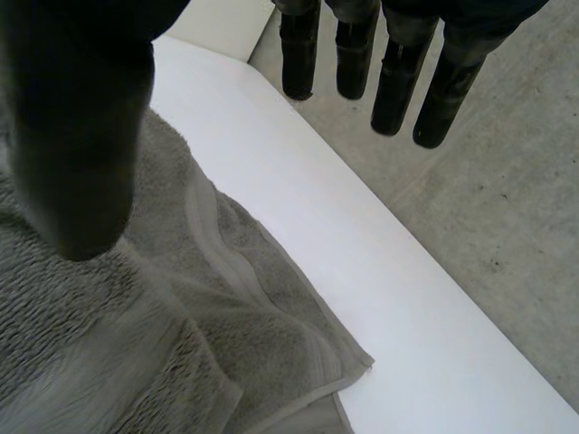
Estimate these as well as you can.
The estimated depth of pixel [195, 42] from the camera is 33.0 in.
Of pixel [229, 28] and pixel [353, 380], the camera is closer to pixel [353, 380].
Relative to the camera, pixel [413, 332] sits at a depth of 18.5 in.
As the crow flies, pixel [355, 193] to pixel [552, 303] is 14.6 in.
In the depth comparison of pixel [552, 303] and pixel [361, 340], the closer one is pixel [361, 340].
